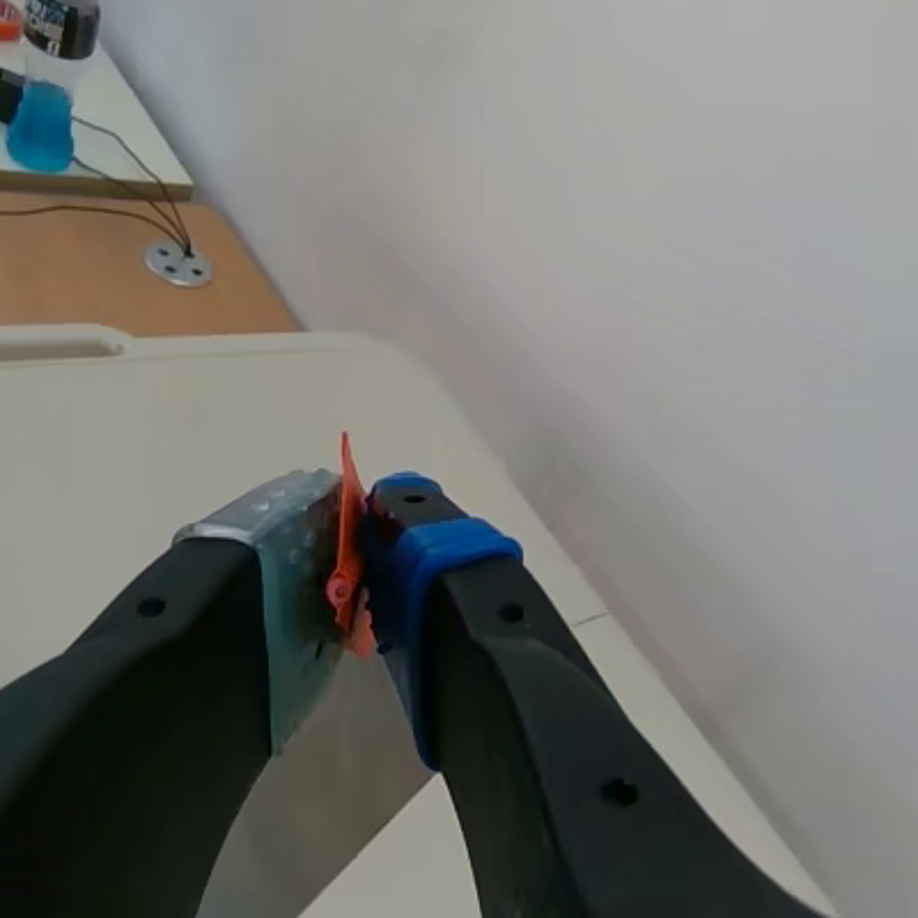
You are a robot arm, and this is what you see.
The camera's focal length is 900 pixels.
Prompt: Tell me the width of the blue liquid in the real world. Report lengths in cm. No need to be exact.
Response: 6 centimeters

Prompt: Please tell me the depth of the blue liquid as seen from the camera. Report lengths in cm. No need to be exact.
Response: 96 centimeters

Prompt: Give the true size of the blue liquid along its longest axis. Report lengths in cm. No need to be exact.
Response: 9 centimeters

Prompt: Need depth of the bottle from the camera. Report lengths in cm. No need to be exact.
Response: 86 centimeters

